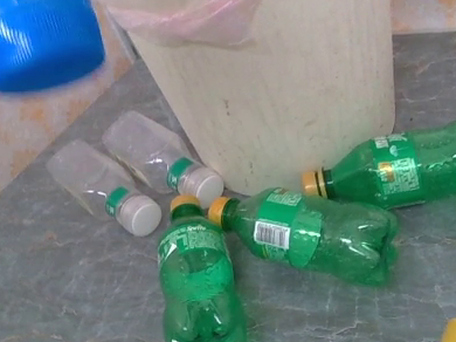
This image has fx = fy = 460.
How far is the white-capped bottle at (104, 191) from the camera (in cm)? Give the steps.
True size ≈ 6.0 cm
Edges: (87, 210), (125, 170)
Size in pixels = √((125 − 87)² + (210 − 170)²) = 55 px
Depth = focal length × true size / size in pixels = 460 × 6.0 / 55 = 50.2 cm
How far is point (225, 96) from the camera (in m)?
0.375
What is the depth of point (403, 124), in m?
0.472
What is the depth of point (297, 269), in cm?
38.6
